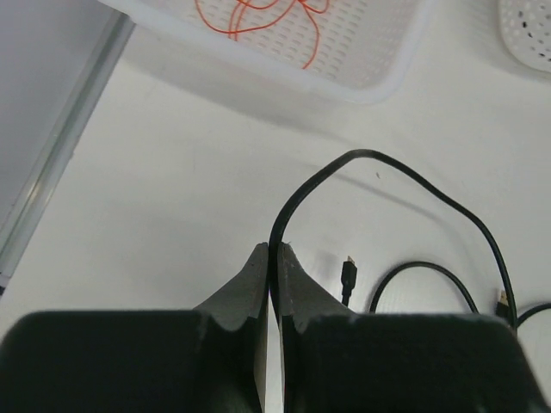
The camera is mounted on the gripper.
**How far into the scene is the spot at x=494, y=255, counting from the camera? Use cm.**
33.5 cm.

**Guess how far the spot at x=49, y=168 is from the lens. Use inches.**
13.4 in.

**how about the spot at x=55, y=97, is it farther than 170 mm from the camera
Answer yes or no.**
Yes.

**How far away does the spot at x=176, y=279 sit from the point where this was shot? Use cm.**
31.7 cm.

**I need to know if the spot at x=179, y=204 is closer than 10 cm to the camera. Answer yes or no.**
No.

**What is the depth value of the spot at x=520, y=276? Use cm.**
33.3 cm.

